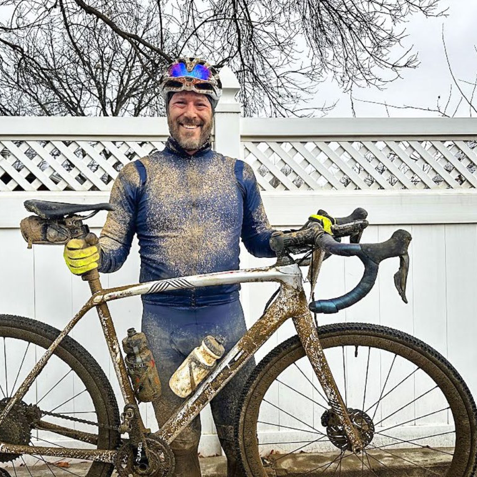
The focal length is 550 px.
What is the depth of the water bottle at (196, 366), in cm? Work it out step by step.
Edges: (219, 341), (174, 393)
Real span: about 23.9 cm
Span in pixels = sqrt((219 - 174)^2 + (393 - 341)^2) = 69 px
Depth = focal length * real span / span in pixels = 550 * 23.9 / 69 = 190.5 cm
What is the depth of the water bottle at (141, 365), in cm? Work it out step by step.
Edges: (130, 328), (151, 402)
Real span: about 26.8 cm
Span in pixels = sqrt((151 - 130)^2 + (402 - 328)^2) = 77 px
Depth = focal length * real span / span in pixels = 550 * 26.8 / 77 = 191.4 cm
